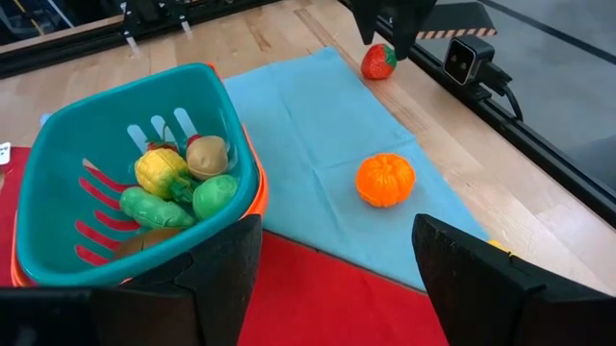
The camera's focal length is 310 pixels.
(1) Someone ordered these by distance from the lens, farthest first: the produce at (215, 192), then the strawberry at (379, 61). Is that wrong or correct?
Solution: wrong
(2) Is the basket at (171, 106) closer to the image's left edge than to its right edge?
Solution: yes
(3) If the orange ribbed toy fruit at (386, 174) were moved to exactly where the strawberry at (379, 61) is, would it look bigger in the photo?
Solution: no
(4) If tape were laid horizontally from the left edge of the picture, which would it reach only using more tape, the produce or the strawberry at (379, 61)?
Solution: the strawberry
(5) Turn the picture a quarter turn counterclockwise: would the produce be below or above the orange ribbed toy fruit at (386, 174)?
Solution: below
